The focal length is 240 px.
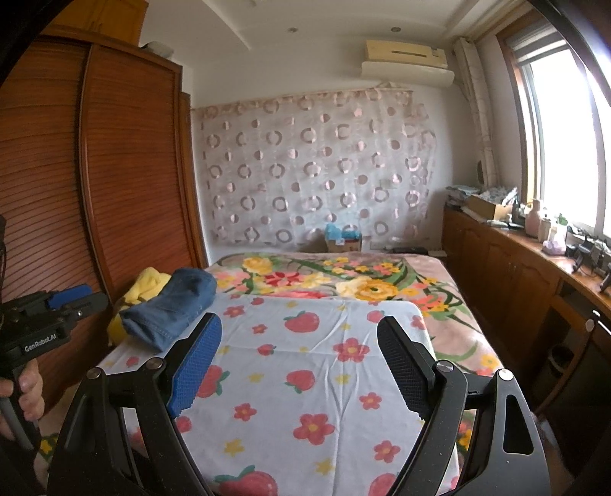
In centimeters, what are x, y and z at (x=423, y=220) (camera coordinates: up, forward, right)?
(30.1, 198.9, 118.0)

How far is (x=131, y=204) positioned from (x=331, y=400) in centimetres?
111.8

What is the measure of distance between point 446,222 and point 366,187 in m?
0.847

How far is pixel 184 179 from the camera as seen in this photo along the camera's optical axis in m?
1.287

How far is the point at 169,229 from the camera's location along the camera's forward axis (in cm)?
119.6

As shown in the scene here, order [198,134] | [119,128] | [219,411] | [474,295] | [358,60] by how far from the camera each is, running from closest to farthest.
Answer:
[219,411]
[119,128]
[474,295]
[358,60]
[198,134]

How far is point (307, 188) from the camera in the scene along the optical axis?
2104 mm

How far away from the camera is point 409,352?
0.084 metres

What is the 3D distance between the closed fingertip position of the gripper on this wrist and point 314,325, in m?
0.387

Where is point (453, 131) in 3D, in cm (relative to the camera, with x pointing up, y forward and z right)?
(116.0, 166.4, 147.7)

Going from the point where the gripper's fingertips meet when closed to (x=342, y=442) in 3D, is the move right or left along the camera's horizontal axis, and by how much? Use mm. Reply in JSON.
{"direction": "right", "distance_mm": 58}

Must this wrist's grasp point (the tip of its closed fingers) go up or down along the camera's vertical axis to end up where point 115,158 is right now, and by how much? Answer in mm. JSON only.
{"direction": "up", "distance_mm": 455}

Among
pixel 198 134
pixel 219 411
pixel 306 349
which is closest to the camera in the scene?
pixel 219 411

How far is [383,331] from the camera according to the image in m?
0.109

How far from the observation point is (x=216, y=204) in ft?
7.484

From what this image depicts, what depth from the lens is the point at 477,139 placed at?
149.9 centimetres

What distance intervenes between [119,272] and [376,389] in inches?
41.56

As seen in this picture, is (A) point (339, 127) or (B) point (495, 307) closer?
(B) point (495, 307)

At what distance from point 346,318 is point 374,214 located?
175.3 centimetres

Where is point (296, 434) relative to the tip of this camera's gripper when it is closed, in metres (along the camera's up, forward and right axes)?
(-0.217, 0.124, -0.004)

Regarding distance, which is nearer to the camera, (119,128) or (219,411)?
(219,411)

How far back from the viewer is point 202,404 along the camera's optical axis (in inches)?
11.64

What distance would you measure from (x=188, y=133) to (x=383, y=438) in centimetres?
260.7

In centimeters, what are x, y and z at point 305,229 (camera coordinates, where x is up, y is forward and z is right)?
(21.7, 224.3, 6.2)

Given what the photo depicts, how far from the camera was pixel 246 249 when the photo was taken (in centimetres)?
240.9

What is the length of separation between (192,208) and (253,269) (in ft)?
1.887

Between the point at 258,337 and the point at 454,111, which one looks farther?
the point at 454,111
